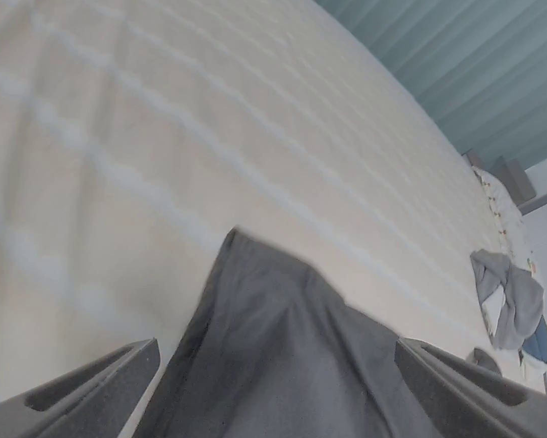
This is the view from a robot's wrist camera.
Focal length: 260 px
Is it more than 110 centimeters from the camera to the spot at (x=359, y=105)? Nope.
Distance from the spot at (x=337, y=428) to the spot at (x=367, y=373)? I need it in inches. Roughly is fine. That's roughly 2 inches.
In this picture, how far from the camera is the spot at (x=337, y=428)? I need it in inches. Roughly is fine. The camera is 6 inches from the spot at (x=337, y=428).
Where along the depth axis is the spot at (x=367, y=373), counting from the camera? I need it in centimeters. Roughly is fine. Roughly 19 centimeters.
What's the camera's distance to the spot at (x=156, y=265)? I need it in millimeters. 150 millimeters from the camera.
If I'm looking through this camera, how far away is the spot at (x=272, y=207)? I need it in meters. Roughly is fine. Close to 0.23 meters.
